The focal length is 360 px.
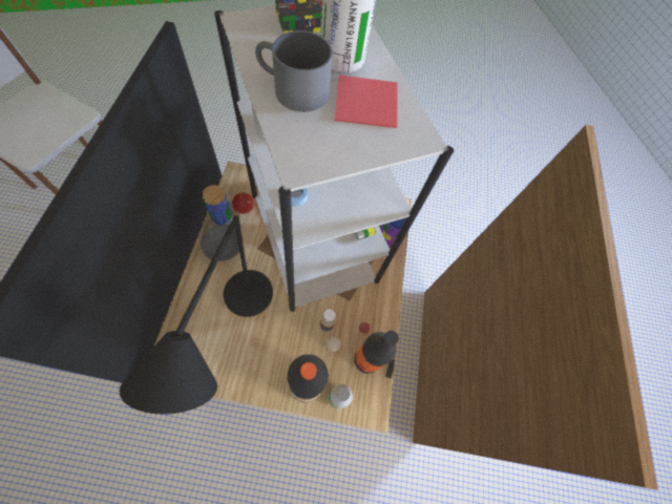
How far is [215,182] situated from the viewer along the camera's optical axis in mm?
1320

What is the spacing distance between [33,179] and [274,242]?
1.90m

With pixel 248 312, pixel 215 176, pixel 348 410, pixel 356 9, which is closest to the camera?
pixel 356 9

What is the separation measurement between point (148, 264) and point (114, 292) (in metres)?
0.14

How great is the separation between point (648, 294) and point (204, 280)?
102.49 inches

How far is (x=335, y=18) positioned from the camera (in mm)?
547

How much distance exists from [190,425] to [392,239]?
129.7cm

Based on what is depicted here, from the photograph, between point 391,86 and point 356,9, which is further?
point 391,86

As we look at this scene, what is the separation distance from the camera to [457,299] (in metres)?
1.51

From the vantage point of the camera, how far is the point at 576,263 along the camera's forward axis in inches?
32.21

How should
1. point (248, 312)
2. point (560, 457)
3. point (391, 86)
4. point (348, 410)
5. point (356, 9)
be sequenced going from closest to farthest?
point (356, 9)
point (391, 86)
point (560, 457)
point (348, 410)
point (248, 312)

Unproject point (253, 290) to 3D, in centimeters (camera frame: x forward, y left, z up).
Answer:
(105.8, 24.2, -11.2)

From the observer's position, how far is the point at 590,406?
695mm

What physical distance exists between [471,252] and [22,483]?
2.09 m

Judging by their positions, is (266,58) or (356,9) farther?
(266,58)

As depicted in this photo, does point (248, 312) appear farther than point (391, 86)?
Yes

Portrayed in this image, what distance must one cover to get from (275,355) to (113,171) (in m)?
0.60

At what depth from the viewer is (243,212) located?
114.9 centimetres

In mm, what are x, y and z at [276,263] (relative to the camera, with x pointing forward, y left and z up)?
(1121, 184, -34)

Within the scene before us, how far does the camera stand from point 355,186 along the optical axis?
0.78 meters

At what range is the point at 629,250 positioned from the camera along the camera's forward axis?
2.29 m

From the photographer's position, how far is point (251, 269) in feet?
3.62

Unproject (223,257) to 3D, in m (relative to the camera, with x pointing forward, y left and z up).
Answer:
(1.103, 0.345, -0.018)
